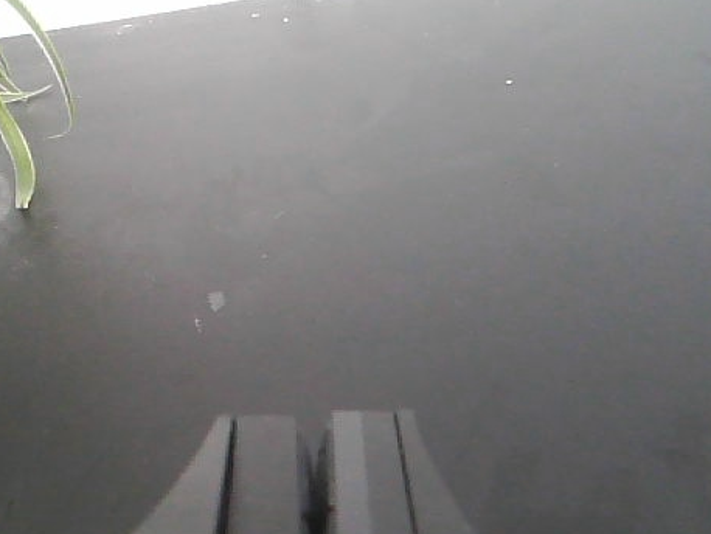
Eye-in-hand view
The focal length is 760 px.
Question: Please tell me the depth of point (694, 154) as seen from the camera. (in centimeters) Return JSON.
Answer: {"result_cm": 42.5}

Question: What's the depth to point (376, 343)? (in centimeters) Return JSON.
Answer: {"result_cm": 33.0}

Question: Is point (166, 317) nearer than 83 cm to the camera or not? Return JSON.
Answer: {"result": true}

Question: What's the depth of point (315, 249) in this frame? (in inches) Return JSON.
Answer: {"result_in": 15.6}

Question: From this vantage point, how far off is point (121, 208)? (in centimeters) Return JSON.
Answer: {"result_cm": 45.8}

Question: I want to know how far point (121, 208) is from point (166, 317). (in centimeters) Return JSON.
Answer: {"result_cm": 12.2}

